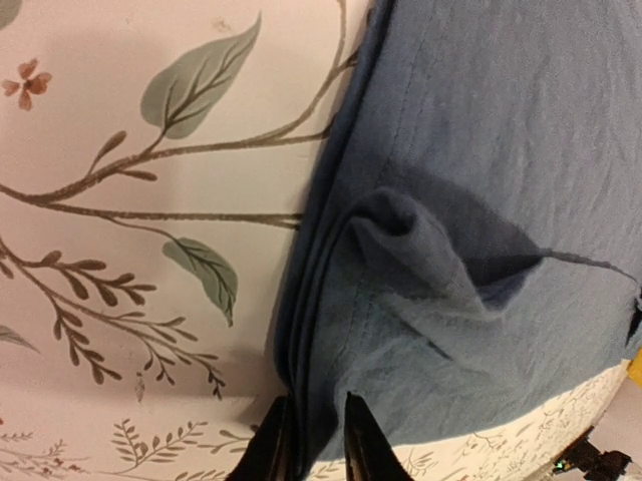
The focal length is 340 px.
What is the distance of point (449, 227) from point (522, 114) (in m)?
0.051

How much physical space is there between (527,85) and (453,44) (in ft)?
0.129

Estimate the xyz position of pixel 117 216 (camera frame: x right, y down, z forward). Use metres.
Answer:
(-0.044, -0.004, 0.067)

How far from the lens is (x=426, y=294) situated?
105 millimetres

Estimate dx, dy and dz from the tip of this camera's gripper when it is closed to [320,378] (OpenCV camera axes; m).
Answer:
(0.000, -0.008, 0.006)

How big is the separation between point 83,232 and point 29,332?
0.111ft

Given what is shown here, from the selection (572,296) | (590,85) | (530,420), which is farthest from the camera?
(530,420)

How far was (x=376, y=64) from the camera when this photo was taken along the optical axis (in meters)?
0.077

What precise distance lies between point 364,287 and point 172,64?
7.6 centimetres

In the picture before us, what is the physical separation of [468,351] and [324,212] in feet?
0.310

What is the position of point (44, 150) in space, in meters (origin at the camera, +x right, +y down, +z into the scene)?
(-0.059, -0.018, 0.056)

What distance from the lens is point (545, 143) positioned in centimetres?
11.2

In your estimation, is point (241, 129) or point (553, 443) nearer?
point (241, 129)

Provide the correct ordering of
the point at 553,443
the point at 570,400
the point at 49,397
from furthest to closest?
the point at 553,443
the point at 570,400
the point at 49,397

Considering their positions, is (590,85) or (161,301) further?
(590,85)

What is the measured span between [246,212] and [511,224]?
0.323ft

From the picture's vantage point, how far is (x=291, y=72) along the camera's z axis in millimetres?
71

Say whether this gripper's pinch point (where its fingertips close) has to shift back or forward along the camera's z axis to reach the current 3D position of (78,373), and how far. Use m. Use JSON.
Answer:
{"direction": "back", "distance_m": 0.021}

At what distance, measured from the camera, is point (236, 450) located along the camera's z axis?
104 millimetres

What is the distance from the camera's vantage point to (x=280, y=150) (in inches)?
3.00

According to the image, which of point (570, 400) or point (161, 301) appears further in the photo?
point (570, 400)

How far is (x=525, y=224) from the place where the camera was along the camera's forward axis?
121 millimetres

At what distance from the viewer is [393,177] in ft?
0.294

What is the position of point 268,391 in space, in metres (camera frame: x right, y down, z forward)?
(-0.016, 0.049, 0.099)

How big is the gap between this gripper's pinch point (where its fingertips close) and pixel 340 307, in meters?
0.032

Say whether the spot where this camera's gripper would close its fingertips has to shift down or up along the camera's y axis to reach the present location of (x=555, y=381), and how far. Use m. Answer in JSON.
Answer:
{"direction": "down", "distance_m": 0.061}

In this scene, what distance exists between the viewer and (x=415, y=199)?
9.5 centimetres
